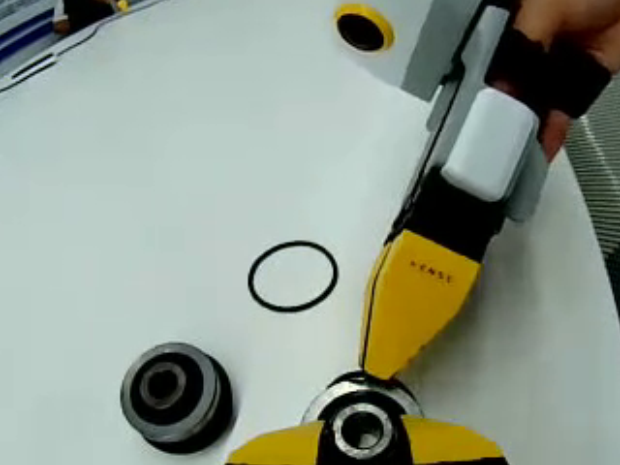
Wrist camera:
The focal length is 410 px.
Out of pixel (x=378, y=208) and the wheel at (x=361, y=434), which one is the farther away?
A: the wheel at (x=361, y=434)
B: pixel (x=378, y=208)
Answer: B
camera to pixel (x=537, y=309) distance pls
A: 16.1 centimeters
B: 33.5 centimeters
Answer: A
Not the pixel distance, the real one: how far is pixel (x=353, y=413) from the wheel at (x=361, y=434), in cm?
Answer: 1.1 centimeters
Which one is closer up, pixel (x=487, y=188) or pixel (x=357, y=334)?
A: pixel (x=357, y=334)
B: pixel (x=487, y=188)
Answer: B
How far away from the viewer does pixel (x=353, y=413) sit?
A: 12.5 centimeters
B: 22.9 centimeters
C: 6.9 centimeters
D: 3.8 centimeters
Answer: A
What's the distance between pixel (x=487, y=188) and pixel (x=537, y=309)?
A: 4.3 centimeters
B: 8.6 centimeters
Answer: B
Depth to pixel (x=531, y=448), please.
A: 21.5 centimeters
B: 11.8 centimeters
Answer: B
